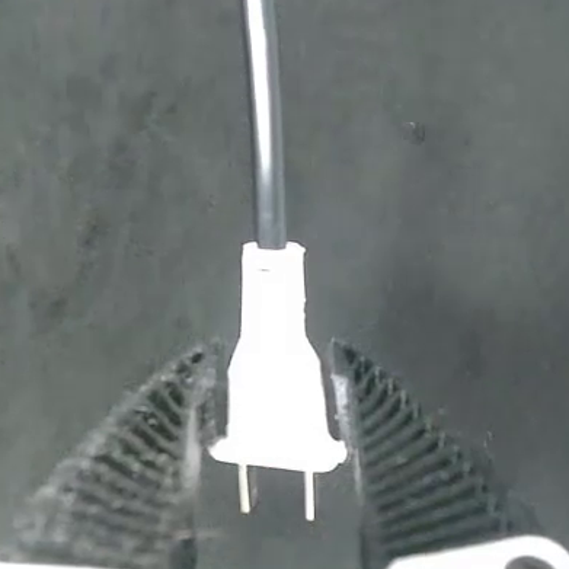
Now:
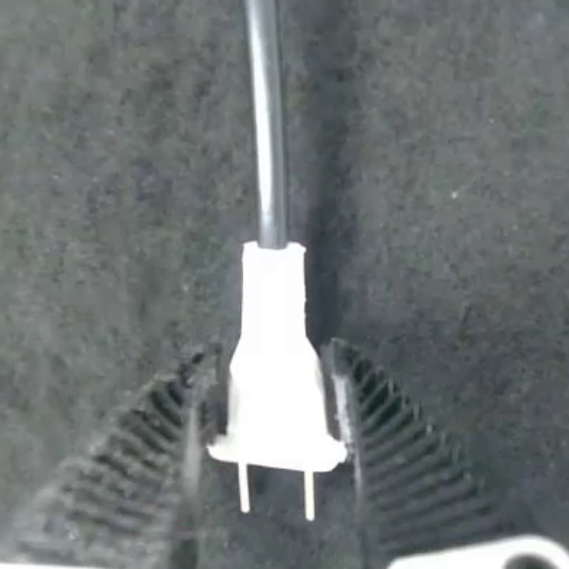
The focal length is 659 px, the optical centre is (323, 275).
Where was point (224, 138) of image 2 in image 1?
[178, 145]
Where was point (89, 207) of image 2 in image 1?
[70, 160]
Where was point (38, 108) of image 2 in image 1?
[55, 83]
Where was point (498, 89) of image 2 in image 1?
[359, 170]
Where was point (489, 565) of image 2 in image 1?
on the gripper
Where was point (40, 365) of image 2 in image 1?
out of view
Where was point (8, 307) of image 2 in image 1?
out of view
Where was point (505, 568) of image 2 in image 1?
on the gripper
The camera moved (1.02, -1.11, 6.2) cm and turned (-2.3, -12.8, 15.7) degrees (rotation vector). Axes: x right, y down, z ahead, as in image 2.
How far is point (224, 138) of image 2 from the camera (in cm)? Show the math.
Same point in image 1: (178, 145)
Lens distortion: small
With the camera's turn undone = (178, 145) rotated by (2.3, 12.8, -15.7) degrees = (293, 145)
Shift in x = 293 - 224 = 69 px
Pixels from centre = 293 - 323 = -30 px
Depth = (focal length × move right - pixels from centre × move ahead) / shift = (659 × 1.02 - (-30) × 6.2) / 69 = (672.18 - (-186)) / 69 = 858.18 / 69 = 12.4 cm
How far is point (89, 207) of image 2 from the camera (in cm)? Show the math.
Same point in image 1: (70, 160)
Lens distortion: small
With the camera's turn undone = (70, 160) rotated by (2.3, 12.8, -15.7) degrees = (202, 190)
Shift in x = 202 - 89 = 113 px
Pixels from centre = 202 - 323 = -121 px
Depth = (focal length × move right - pixels from centre × move ahead) / shift = (659 × 1.02 - (-121) × 6.2) / 113 = (672.18 - (-750.2)) / 113 = 1422.38 / 113 = 12.6 cm
